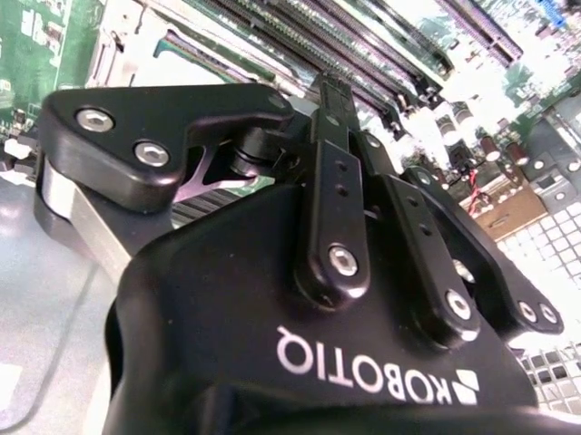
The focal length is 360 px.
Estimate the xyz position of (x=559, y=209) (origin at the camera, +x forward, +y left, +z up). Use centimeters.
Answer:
(16.9, -12.8, 0.3)

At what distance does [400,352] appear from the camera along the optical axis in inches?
2.43

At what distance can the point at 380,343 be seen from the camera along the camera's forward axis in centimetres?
6.1

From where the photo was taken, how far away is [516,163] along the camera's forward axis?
182 mm

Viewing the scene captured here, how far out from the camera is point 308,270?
61 mm

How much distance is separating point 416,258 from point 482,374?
0.080 ft

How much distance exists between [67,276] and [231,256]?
16.1 cm

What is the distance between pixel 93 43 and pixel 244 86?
0.276ft

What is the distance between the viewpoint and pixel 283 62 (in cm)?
15.1

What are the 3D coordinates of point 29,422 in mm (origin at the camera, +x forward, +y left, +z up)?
(145, 106, -84)

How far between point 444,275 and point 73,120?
79mm

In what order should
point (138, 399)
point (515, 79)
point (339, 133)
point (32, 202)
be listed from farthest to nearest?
point (32, 202) → point (515, 79) → point (339, 133) → point (138, 399)

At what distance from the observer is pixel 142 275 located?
55mm

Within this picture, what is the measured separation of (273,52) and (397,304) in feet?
0.385

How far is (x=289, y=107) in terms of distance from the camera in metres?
0.109

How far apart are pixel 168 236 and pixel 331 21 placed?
0.113m

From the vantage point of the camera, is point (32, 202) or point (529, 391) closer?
point (529, 391)

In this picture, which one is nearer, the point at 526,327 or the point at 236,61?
the point at 526,327

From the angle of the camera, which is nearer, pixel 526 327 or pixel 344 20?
pixel 526 327

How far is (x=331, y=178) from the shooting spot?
0.271ft

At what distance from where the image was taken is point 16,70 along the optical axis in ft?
0.505

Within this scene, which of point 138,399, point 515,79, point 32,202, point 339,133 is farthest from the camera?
point 32,202

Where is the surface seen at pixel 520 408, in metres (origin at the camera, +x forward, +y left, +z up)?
(0.063, -0.041, -0.034)
